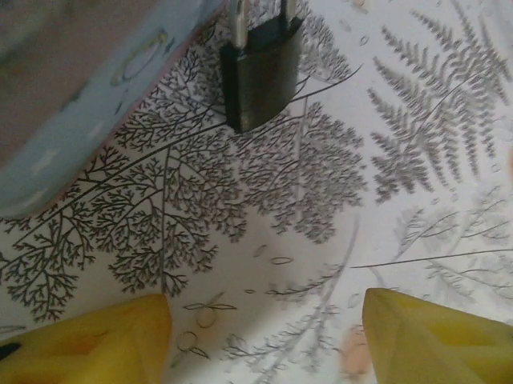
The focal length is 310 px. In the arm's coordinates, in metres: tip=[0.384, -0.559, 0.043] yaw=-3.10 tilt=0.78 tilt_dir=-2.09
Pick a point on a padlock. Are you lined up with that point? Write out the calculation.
Padlock: pixel (260, 55)
Spot straight below the gripper: (243, 299)
Error right in the picture: about -0.006 m (measured parallel to the ground, though from here the point appears right of the landing spot)
Error up in the picture: about 0.074 m
Picture right, in the arm's axes = (cos(yaw), sin(yaw)) = (cos(-3.10), sin(-3.10)) = (-0.999, -0.042)
Picture up, in the arm's axes = (-sin(yaw), cos(yaw)) = (0.042, -0.999)
Move = error right * picture right + error up * picture up = -0.006 * (-0.999, -0.042) + 0.074 * (0.042, -0.999) = (0.009, -0.074) m
Goal = tip + move = (0.384, -0.559) + (0.009, -0.074) = (0.393, -0.633) m
Length of the move = sqrt(0.009^2 + (-0.074)^2) = 0.075 m
Lined up (within 0.02 m)? 0.075 >= 0.02, so no
